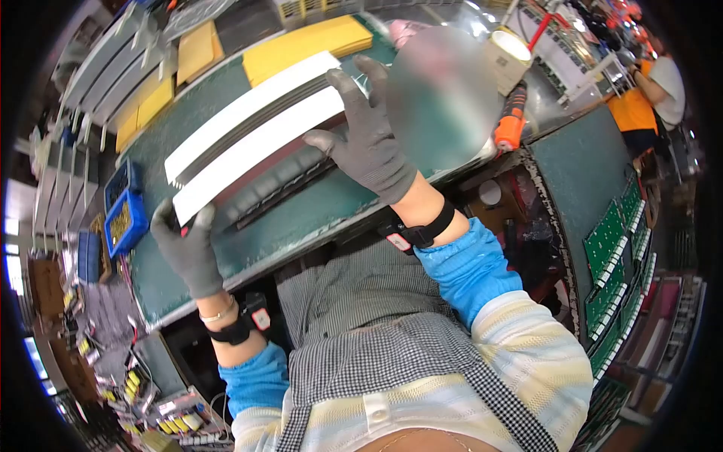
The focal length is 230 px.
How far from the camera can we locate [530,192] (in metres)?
0.640

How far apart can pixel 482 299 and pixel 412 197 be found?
6.14 inches

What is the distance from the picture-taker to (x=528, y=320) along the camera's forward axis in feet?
0.592

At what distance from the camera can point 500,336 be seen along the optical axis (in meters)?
0.189

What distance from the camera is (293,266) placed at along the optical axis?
484 millimetres

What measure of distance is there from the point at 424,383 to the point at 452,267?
0.160 metres

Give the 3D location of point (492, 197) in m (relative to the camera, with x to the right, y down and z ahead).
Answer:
(0.498, -0.094, 0.763)

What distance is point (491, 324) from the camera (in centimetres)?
21.1

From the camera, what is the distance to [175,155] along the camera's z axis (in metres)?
0.255

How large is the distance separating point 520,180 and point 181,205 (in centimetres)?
88.6

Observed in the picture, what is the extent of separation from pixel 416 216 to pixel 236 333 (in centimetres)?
29.7

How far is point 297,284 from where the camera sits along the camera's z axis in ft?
1.526

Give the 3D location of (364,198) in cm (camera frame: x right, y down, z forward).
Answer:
(0.7, -3.8, 35.7)

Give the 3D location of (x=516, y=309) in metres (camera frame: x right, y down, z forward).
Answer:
(0.175, 0.097, 0.200)

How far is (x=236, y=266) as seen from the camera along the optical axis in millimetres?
342

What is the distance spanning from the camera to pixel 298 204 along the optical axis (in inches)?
14.22

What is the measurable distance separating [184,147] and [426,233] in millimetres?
369

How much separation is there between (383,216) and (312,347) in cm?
22.8
